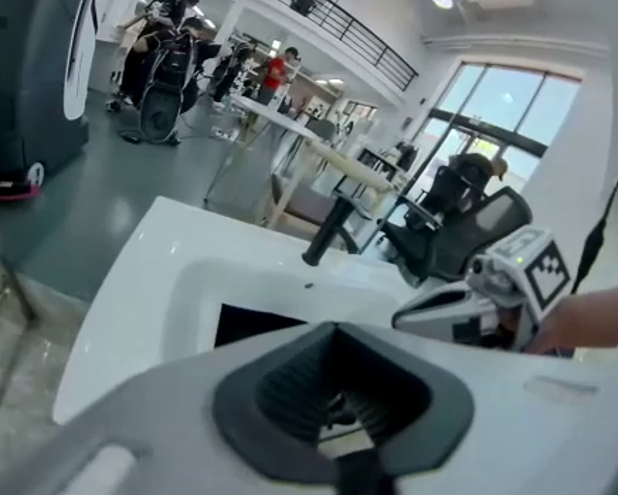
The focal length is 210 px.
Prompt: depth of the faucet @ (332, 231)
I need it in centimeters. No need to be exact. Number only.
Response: 46

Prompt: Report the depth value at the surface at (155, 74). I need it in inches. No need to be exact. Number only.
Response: 46

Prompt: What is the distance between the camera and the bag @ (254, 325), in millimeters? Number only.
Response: 434

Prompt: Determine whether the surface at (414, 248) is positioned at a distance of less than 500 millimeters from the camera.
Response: No.

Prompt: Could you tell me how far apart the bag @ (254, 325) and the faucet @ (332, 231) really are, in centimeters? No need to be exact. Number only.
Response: 25

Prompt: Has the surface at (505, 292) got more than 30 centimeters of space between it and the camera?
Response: No.

